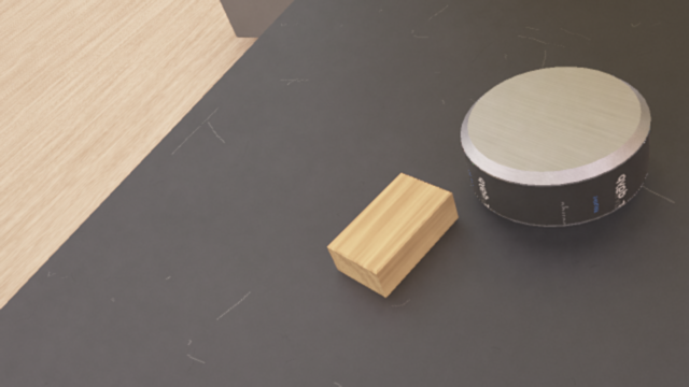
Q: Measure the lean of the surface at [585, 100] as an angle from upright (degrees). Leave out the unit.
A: 90
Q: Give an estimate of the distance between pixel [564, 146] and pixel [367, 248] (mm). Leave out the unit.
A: 99
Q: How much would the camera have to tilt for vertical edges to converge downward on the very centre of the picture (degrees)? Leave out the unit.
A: 49
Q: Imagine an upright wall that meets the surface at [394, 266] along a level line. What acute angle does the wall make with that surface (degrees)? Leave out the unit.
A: 0
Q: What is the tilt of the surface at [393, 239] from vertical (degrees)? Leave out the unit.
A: 90
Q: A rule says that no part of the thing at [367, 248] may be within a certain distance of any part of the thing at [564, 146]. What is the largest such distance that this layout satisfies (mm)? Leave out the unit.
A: 13
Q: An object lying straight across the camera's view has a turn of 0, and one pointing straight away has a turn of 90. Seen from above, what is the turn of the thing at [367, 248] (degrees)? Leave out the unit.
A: 46
